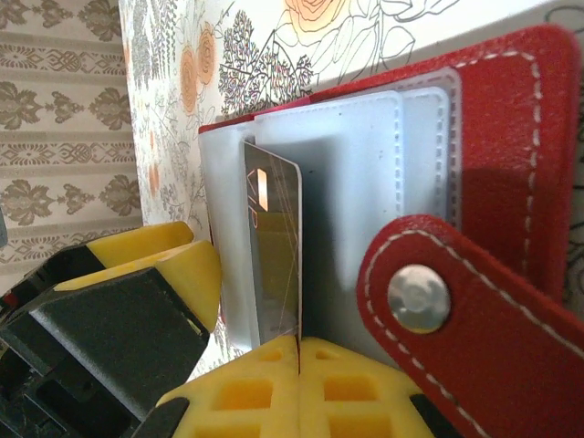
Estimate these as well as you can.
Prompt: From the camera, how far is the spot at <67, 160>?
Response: approximately 54.9 cm

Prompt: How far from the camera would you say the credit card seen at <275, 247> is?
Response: approximately 10.4 cm

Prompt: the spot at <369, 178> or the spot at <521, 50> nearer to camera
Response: the spot at <521, 50>

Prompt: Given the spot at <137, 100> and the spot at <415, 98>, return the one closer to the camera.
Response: the spot at <415, 98>

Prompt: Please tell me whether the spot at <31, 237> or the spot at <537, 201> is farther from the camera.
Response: the spot at <31, 237>

